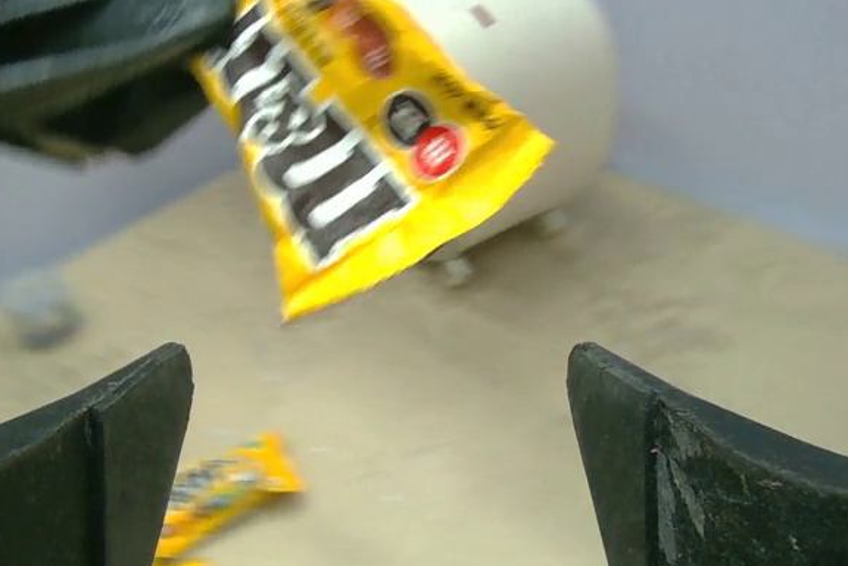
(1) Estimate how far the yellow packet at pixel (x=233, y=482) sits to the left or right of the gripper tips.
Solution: left 10.6 cm
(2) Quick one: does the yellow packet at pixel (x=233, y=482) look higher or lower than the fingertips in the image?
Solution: lower
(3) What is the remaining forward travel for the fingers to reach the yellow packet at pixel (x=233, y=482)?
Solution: ~9.4 cm
